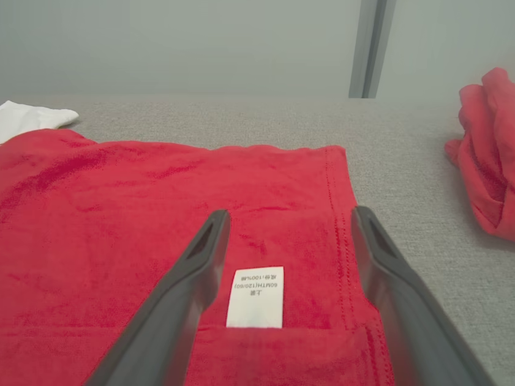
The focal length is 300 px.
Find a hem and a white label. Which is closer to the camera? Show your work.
Hem: at (337, 178), depth ≈ 22.9 cm
White label: at (256, 296), depth ≈ 15.0 cm
Depths: 15.0 < 22.9
Closer: white label
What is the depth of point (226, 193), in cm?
21.3
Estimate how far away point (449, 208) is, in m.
0.215
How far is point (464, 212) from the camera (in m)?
0.213
